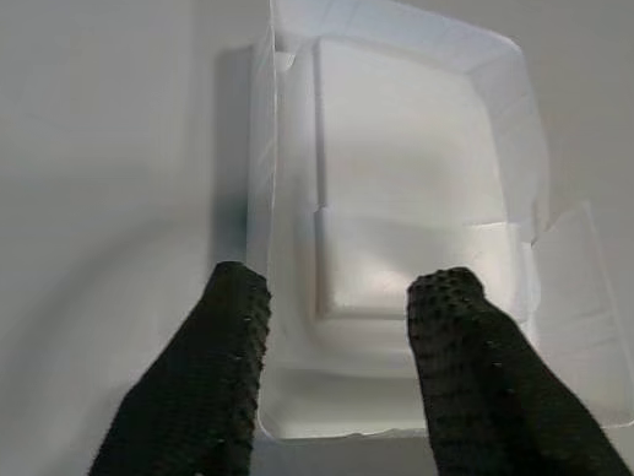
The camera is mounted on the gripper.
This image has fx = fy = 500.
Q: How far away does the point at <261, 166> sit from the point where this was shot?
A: roughly 152 millimetres
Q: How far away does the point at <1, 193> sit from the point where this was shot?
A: roughly 131 millimetres
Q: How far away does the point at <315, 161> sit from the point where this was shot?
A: roughly 155 millimetres
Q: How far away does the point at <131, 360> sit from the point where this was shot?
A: roughly 127 millimetres
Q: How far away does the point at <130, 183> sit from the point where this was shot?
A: roughly 145 millimetres
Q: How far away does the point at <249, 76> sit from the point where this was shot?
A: roughly 174 millimetres
